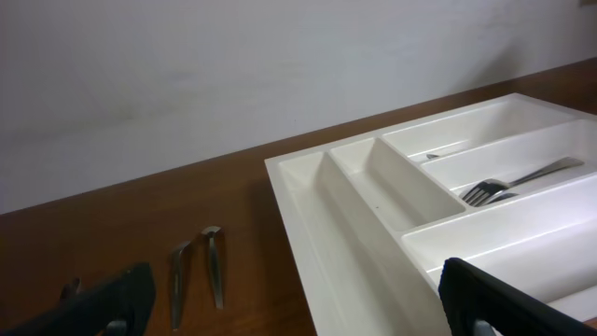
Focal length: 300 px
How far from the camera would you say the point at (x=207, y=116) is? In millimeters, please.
583

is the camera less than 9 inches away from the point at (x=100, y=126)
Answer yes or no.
no

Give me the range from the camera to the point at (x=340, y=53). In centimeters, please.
59.5

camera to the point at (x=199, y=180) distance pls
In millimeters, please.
545

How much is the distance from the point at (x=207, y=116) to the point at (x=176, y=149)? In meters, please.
0.092

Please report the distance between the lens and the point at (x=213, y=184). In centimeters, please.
52.2

